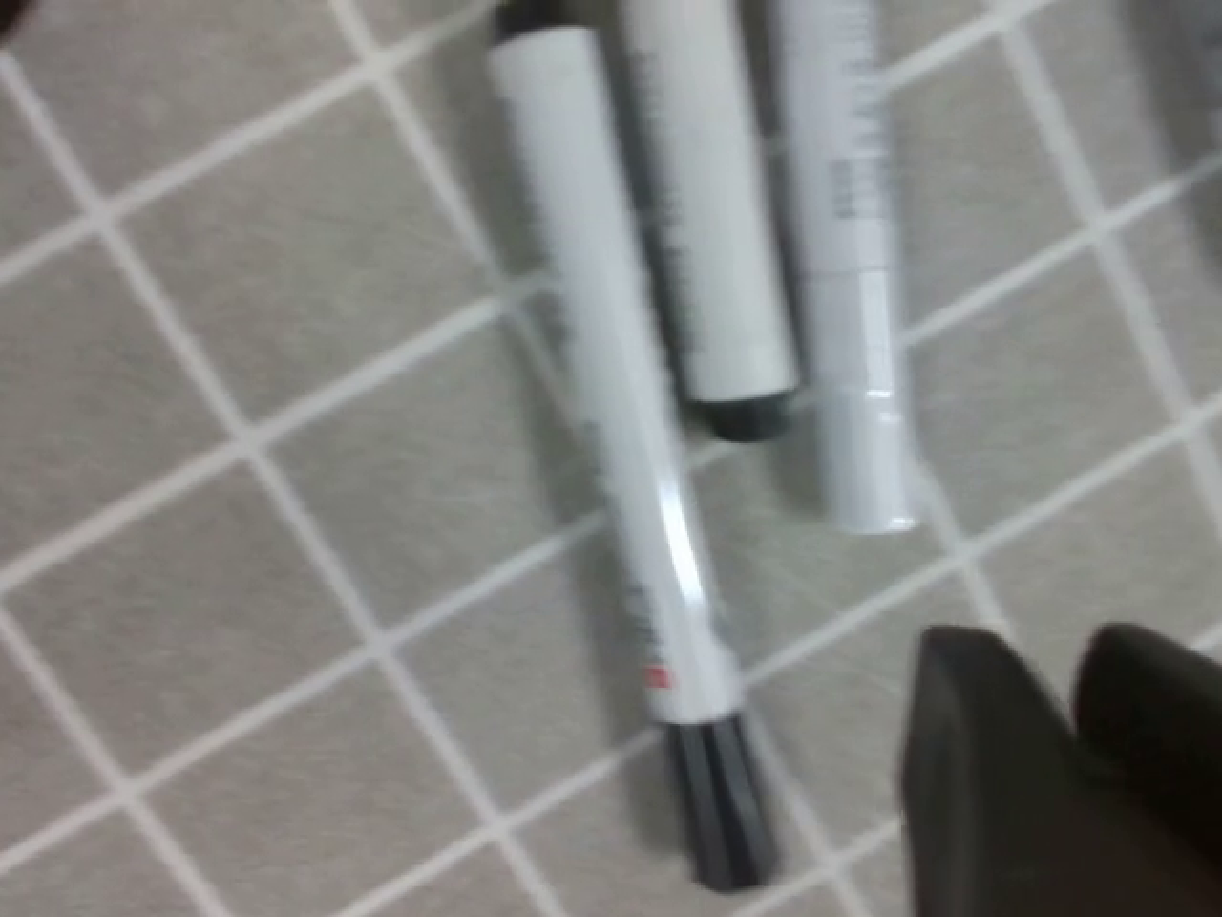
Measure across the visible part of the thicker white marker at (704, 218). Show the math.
Physical size ≈ 1.6 cm
Edges: (660, 226), (767, 208)
Apparent size = √((767 − 660)² + (226 − 208)²) = 109 px
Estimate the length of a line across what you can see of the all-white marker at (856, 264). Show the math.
Physical size ≈ 1.5 cm
Edges: (800, 269), (895, 262)
Apparent size = √((895 − 800)² + (269 − 262)²) = 95 px
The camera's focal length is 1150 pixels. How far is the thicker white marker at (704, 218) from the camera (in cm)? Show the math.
Distance from the camera = focal length × physical size / apparent size = 1150 × 1.6 / 109 = 16.9 cm
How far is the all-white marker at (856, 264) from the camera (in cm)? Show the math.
Distance from the camera = focal length × physical size / apparent size = 1150 × 1.5 / 95 = 18.2 cm
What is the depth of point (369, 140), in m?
0.18
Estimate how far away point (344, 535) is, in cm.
18.5
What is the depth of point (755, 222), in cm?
17.2
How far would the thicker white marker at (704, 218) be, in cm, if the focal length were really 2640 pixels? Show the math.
Distance from the camera = focal length × physical size / apparent size = 2640 × 1.6 / 109 = 38.8 cm
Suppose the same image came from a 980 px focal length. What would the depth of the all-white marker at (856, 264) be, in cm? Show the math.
Distance from the camera = focal length × physical size / apparent size = 980 × 1.5 / 95 = 15.5 cm
